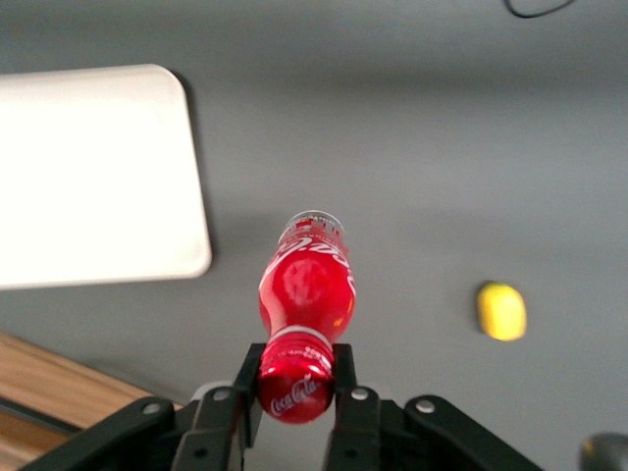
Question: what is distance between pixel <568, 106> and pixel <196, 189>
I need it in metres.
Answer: About 0.472 metres

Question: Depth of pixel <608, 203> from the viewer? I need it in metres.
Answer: About 0.489 metres

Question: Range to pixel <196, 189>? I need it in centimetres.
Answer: About 48.6 centimetres

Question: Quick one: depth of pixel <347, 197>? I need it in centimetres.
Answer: About 49.0 centimetres

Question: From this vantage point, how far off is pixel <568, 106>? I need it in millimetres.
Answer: About 455 millimetres

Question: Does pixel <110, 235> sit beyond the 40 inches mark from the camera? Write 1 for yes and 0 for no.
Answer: 0

